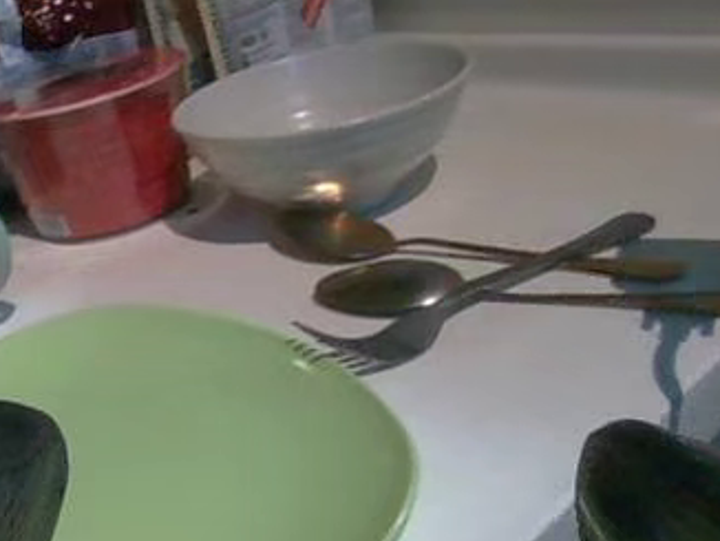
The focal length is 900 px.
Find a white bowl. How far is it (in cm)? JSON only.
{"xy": [268, 115], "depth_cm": 52.3}
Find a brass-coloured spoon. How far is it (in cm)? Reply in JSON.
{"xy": [385, 288], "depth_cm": 39.1}
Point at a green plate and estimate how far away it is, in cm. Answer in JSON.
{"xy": [244, 480], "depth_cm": 30.4}
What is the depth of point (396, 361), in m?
0.347
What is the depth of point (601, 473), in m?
0.095
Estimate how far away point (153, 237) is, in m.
0.510
